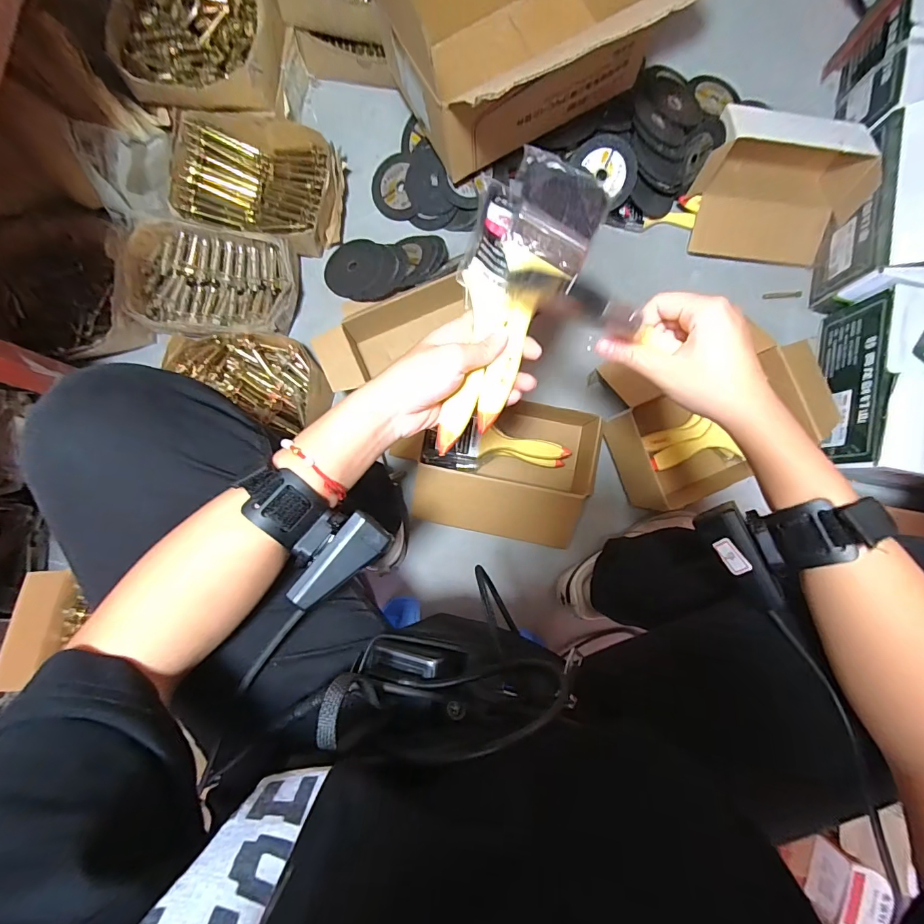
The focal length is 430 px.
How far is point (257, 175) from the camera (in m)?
0.617
